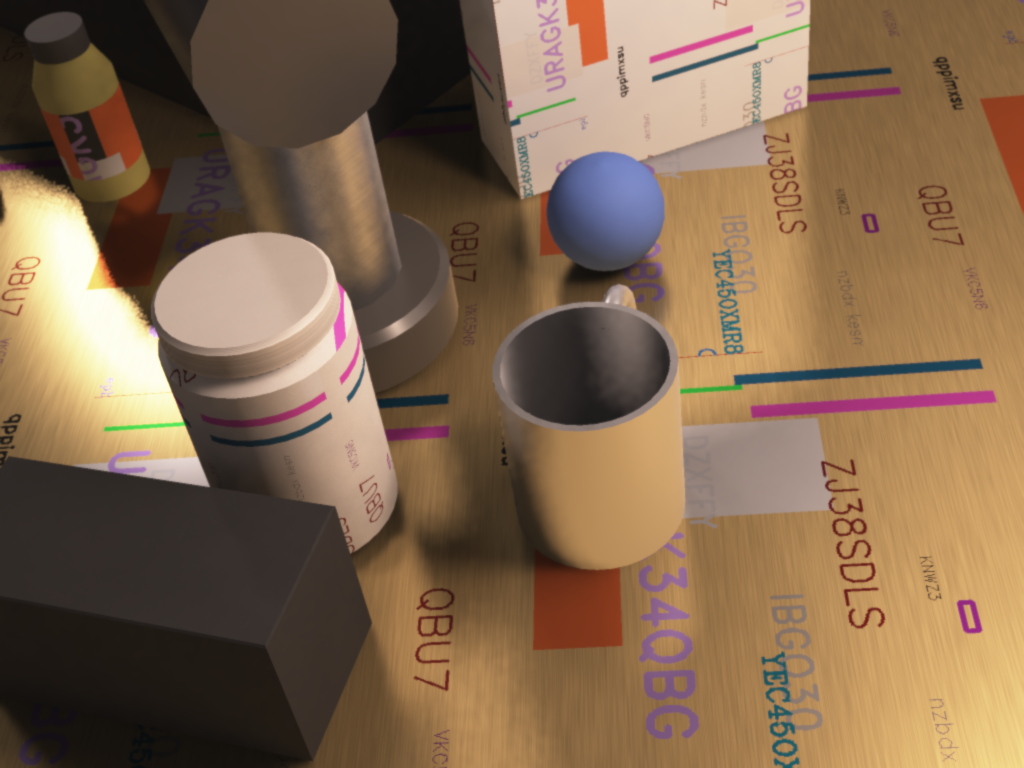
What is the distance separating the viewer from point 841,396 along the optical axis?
61.0 cm

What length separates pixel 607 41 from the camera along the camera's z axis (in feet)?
2.273

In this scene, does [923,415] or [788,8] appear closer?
[923,415]

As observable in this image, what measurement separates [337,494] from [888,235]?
1.005 ft

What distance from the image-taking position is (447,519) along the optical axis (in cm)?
58.7

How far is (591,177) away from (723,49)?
125mm

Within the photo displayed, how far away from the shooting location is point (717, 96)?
0.739m

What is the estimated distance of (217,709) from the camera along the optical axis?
503 millimetres

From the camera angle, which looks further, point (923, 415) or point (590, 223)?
point (590, 223)

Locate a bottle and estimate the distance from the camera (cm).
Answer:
(85,110), 74.1 cm

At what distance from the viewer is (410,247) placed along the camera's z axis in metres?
0.663

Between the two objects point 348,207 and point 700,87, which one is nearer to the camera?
point 348,207

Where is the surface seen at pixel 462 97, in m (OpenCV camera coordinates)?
(-0.029, -0.165, 0.813)

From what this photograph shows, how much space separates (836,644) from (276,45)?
0.304m

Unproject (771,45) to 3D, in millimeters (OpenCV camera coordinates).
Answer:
(135, -176, 730)

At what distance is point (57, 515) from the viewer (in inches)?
20.27

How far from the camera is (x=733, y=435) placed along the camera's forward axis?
0.601 meters

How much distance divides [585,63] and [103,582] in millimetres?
356

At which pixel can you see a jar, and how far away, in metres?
[275,378], 0.502 metres
